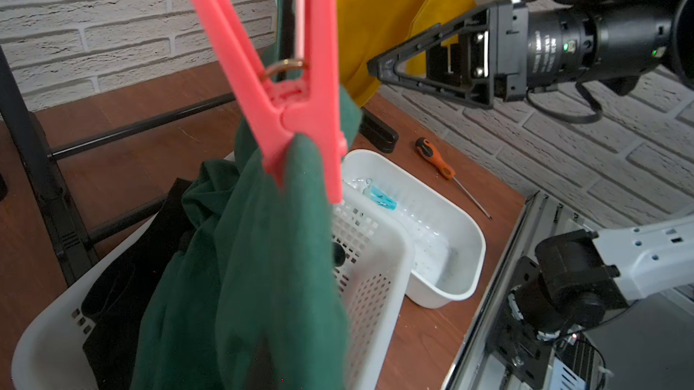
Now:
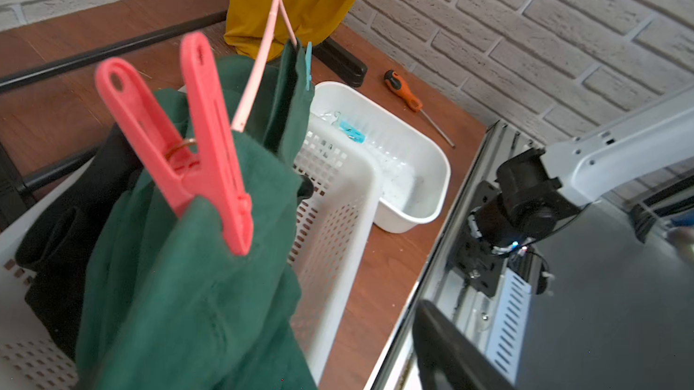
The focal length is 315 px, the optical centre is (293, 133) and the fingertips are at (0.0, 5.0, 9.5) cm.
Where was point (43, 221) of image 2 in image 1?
[107, 275]
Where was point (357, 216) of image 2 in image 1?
[389, 288]
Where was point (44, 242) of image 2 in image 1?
[105, 294]
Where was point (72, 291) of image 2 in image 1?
[121, 343]
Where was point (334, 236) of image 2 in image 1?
[365, 308]
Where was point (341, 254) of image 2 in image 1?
[373, 327]
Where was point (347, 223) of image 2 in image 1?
[379, 294]
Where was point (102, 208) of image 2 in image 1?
[156, 266]
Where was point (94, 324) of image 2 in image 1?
[146, 377]
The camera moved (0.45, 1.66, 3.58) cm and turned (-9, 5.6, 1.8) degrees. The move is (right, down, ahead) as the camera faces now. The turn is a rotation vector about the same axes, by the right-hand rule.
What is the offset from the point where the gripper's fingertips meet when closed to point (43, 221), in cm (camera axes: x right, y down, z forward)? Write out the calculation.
In image 1: (107, 275)
Lens distortion: small
With the camera's turn undone = (107, 275) rotated by (9, -5.6, -1.8) degrees = (80, 232)
Disparity in x = 80 - 43 = 37 px
Pixels from centre = 80 - 293 = -213 px
Depth = (focal length * move right - pixels from centre * move ahead) / disparity = (315 * 0.45 - (-213) * 3.58) / 37 = (141.75 - (-762.54)) / 37 = 904.29 / 37 = 24.4 cm
Right of the camera ~ -19.4 cm
Down from the camera ~ 6.4 cm
From the fingertips = (right, down, depth) - fingertips = (-19.4, 6.4, 24.4) - (0.0, 5.0, 9.5) = (-19.4, 1.4, 14.9) cm
Between the fingers? no
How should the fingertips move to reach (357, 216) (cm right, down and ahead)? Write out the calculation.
In image 1: (389, 288)
Lens distortion: small, but non-square pixels can throw off triangulation
Depth by eye ~ 33.3 cm
Right of the camera ~ 6.8 cm
Down from the camera ~ 8.2 cm
From the fingertips = (right, down, depth) - fingertips = (6.8, 8.2, 33.3) - (0.0, 5.0, 9.5) = (6.8, 3.2, 23.8) cm
Between the fingers? no
